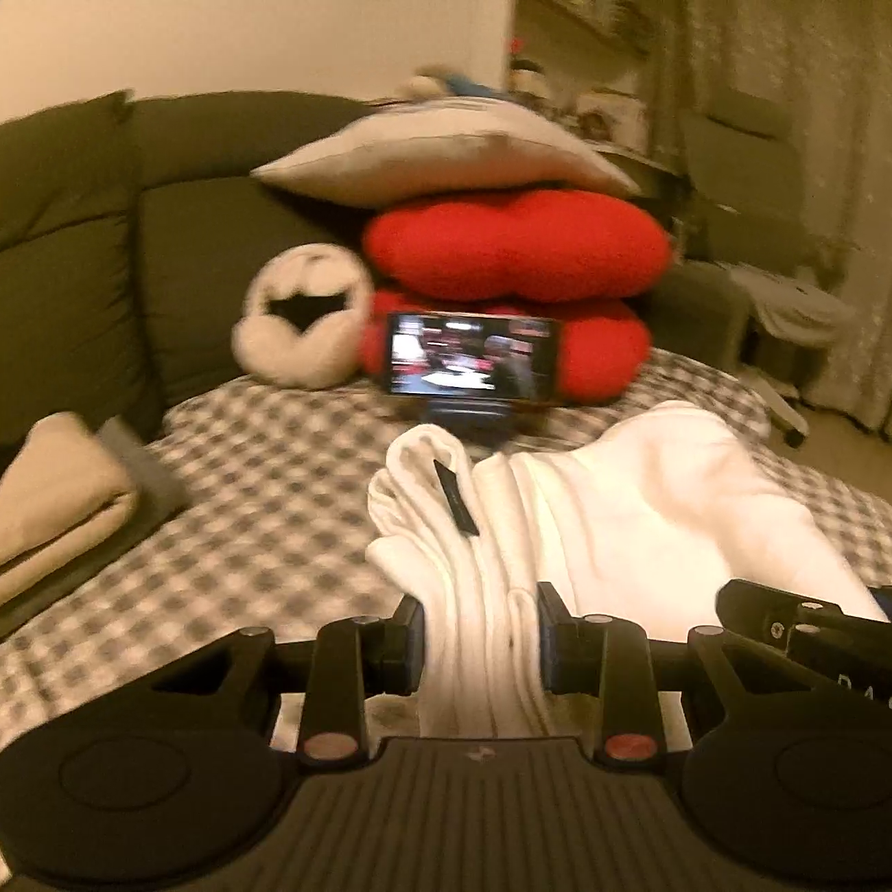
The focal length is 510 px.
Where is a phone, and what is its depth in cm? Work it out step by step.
Position in the image: (438, 354)
Endpoints: (386, 352), (556, 362)
Apparent size = sqrt((556 - 386)^2 + (362 - 352)^2) = 170 px
Actual size: about 15.2 cm
Distance from the camera = focal length * actual size / apparent size = 510 * 15.2 / 170 = 45.6 cm
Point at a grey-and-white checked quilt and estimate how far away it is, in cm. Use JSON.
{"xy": [270, 540], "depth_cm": 37.1}
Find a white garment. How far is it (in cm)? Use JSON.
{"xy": [640, 521], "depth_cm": 19.9}
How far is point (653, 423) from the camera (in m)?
0.233
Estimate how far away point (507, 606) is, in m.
0.133
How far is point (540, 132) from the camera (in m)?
0.436
